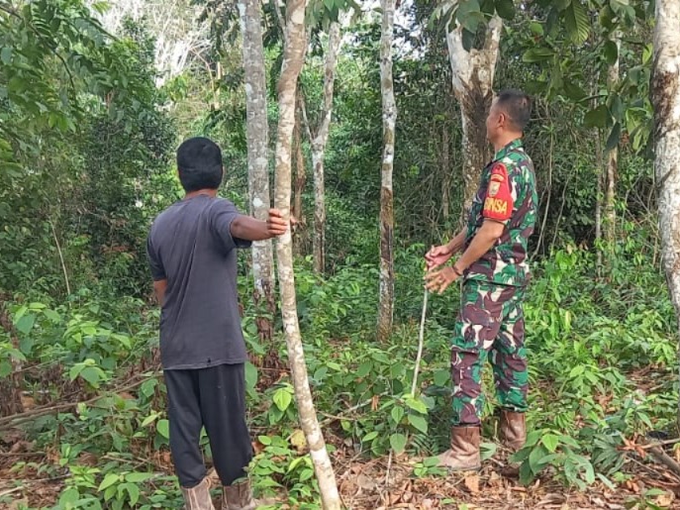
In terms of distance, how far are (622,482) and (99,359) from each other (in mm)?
2871

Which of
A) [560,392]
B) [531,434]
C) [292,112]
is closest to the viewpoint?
[292,112]

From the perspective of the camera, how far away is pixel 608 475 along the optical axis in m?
3.04

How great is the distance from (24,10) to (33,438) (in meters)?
2.65

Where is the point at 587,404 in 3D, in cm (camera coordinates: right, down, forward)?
(140, 84, 375)

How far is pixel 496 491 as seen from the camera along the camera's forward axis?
309cm

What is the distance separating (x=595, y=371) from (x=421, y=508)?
64.9 inches

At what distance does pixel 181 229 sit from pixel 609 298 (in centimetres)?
482

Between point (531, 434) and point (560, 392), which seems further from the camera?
point (560, 392)

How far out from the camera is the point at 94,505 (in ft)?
9.44

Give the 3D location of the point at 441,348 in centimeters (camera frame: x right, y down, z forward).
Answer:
(75, 68, 489)

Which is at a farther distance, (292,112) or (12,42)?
(12,42)

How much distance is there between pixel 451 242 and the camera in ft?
11.8

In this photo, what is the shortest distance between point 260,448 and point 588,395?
1.90 meters

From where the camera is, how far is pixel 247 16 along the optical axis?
5142 millimetres

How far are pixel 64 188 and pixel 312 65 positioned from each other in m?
6.22

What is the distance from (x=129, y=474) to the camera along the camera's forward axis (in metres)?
3.00

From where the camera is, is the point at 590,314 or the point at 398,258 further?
the point at 398,258

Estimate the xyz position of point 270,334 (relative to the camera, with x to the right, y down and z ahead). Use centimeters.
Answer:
(-44, 51, 438)

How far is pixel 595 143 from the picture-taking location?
771 centimetres

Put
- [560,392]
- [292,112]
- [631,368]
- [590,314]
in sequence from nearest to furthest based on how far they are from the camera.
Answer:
[292,112] → [560,392] → [631,368] → [590,314]

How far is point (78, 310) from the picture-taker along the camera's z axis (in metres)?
5.85

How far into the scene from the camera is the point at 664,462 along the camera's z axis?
3075 millimetres
